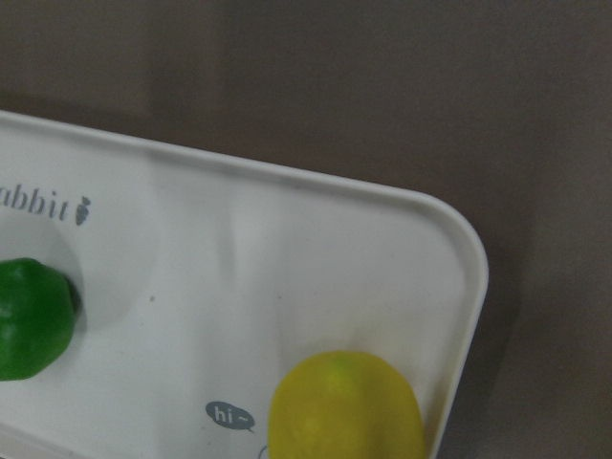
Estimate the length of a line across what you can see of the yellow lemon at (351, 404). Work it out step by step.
Physical size: about 5.9 cm
Opposite edges: (271, 404), (417, 404)
Apparent size = 417 - 271 = 146 px
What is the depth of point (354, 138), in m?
0.183
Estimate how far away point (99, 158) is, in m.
0.218
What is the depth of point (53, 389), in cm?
27.1
